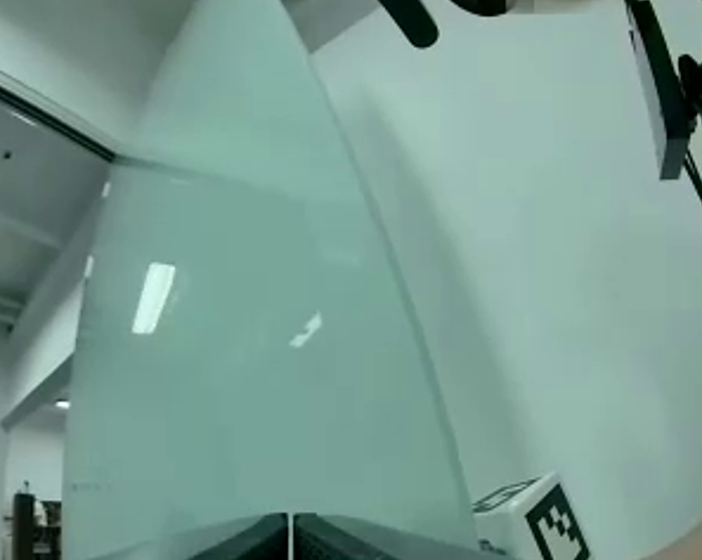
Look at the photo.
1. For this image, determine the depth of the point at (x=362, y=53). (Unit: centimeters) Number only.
113.2
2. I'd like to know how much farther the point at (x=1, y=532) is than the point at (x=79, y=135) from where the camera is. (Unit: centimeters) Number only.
88.3
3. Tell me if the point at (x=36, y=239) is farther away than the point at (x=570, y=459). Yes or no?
Yes.
